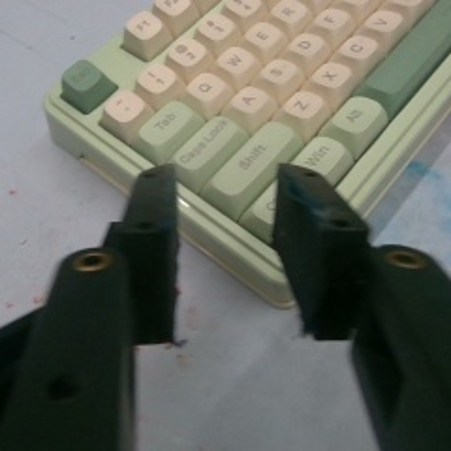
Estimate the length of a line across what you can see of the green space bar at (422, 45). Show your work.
Real size ≈ 1.7 cm
Edges: (409, 34), (440, 61)
Apparent size = √((440 - 409)² + (61 - 34)²) = 41 px
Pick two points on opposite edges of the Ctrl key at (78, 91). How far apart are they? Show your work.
Real size ≈ 2.0 cm
Edges: (67, 103), (99, 71)
Apparent size = √((99 - 67)² + (103 - 71)²) = 45 px
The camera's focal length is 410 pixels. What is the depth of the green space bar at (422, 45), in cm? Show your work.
Depth = focal length · real size / apparent size = 410 · 1.7 / 41 = 17.0 cm
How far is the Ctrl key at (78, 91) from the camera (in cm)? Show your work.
Depth = focal length · real size / apparent size = 410 · 2.0 / 45 = 18.2 cm
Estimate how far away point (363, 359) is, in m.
0.078
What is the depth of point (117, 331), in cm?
6.2
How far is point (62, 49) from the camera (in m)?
0.250
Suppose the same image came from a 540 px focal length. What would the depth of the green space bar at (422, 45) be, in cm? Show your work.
Depth = focal length · real size / apparent size = 540 · 1.7 / 41 = 22.4 cm
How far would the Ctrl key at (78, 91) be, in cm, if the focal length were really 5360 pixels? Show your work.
Depth = focal length · real size / apparent size = 5360 · 2.0 / 45 = 238.2 cm
